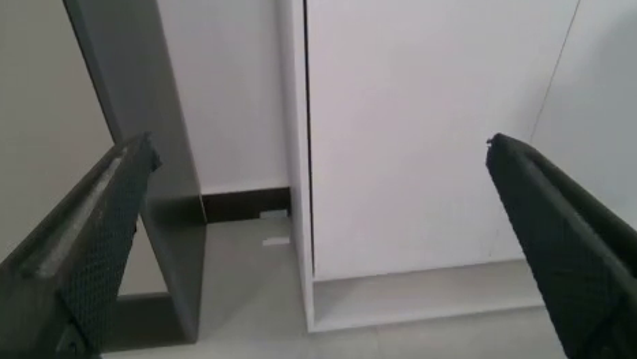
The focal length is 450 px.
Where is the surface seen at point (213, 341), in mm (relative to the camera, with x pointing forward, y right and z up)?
(807, -191, -294)

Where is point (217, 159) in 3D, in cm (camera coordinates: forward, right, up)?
(101.5, -23.2, 4.7)

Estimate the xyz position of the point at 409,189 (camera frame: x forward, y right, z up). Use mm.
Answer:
(686, 136, -14)

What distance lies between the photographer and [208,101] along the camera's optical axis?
36.32 inches

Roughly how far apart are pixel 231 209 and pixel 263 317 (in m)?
0.306

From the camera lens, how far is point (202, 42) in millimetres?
842

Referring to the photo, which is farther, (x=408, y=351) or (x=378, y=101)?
(x=408, y=351)

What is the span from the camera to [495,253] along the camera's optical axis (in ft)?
2.640

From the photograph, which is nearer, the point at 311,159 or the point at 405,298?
the point at 311,159

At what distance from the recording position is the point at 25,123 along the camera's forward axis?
526mm

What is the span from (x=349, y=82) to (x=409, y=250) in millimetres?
351

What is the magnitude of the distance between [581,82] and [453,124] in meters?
0.168

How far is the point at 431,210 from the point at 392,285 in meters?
0.224

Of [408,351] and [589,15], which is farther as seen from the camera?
[408,351]

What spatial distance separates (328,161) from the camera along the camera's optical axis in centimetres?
63.7

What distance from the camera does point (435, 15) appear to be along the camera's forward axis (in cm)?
51.1

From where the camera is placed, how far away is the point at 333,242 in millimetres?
752

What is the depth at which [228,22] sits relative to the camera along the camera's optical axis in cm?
82.2

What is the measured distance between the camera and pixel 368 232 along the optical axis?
744 mm

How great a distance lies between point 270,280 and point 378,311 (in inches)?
8.65

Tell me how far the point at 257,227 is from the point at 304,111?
471 millimetres
